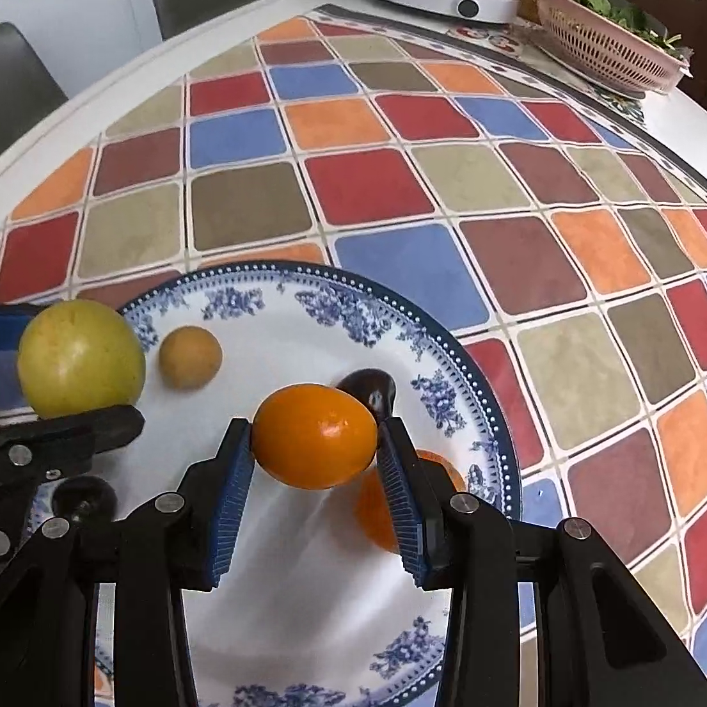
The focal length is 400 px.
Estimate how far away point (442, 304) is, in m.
0.195
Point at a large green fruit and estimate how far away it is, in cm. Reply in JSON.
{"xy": [80, 354], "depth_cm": 11.2}
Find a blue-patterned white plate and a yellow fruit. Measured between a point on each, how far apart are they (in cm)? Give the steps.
Blue-patterned white plate: at (318, 620), depth ≈ 12.5 cm
Yellow fruit: at (190, 354), depth ≈ 15.8 cm
Gap in the image plane ≈ 11.8 cm
Depth gap = 15.8 - 12.5 = 3.3 cm
Straight-line distance = √(gap in the image plane² + depth gap²) = √(11.8² + 3.3²) = 12.3 cm
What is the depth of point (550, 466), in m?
0.154
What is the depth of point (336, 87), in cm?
29.8
